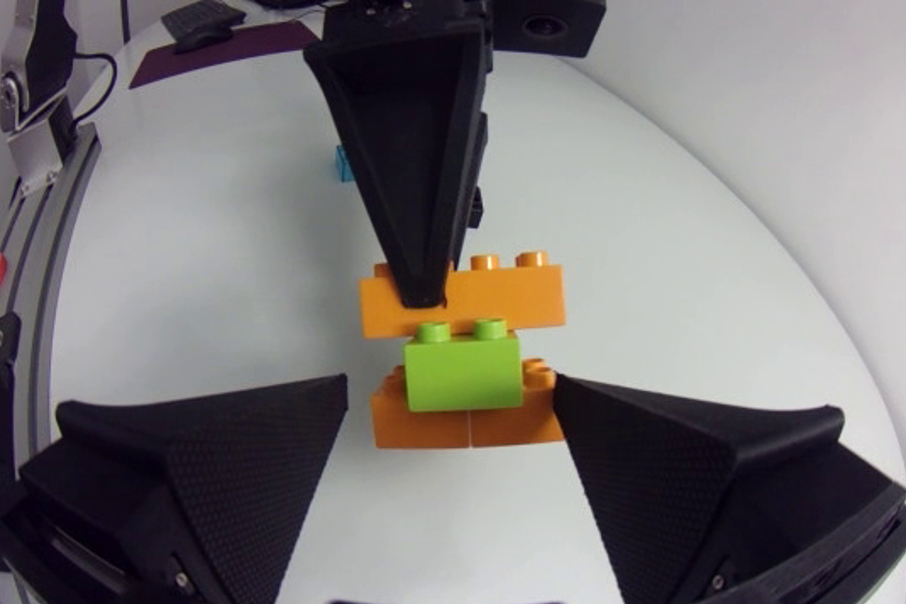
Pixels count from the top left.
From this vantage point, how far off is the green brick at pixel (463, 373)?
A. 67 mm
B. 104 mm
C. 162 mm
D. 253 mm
B. 104 mm
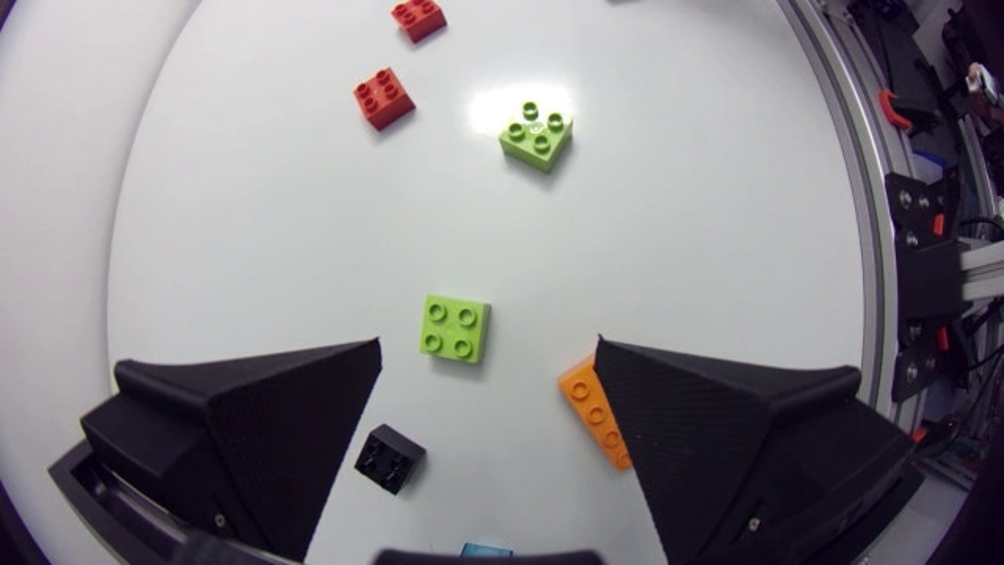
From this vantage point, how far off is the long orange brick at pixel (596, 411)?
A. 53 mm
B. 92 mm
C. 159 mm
C. 159 mm
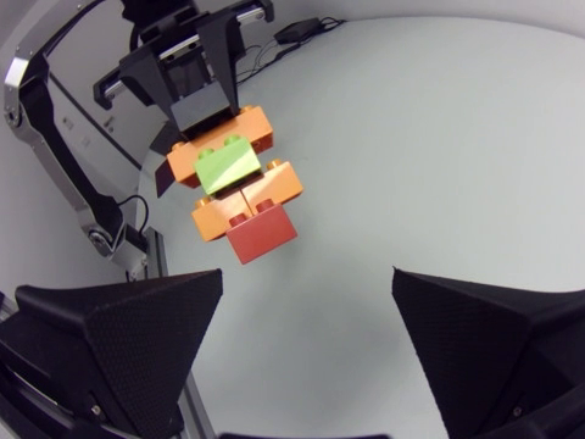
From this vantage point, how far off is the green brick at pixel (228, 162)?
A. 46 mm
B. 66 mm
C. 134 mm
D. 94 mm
C. 134 mm
